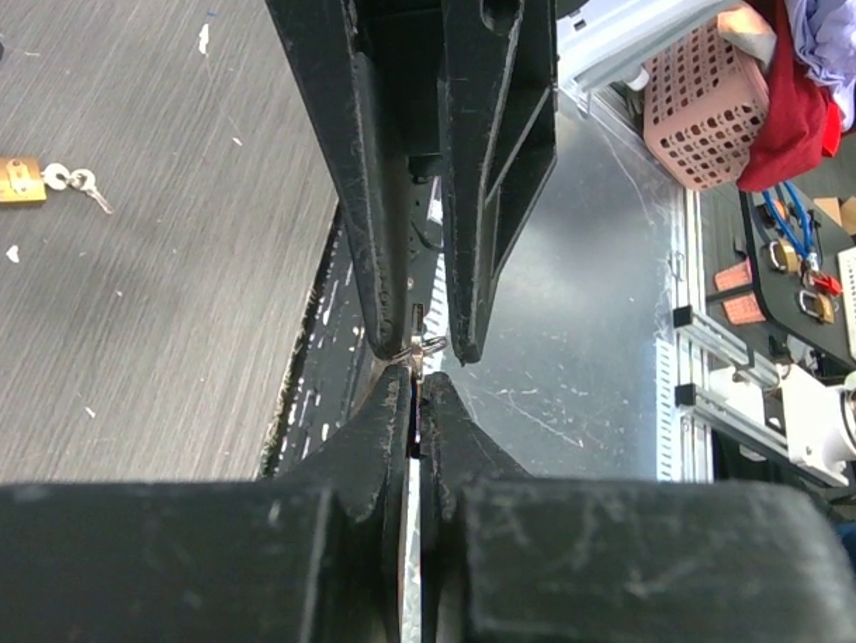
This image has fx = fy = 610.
With respect to the brass padlock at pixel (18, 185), does a rightward slide of the gripper in the camera image move it away from it or toward it?
Away from it
Which way, left or right, is the correct direction to pan the camera to centre the brass padlock?
Left
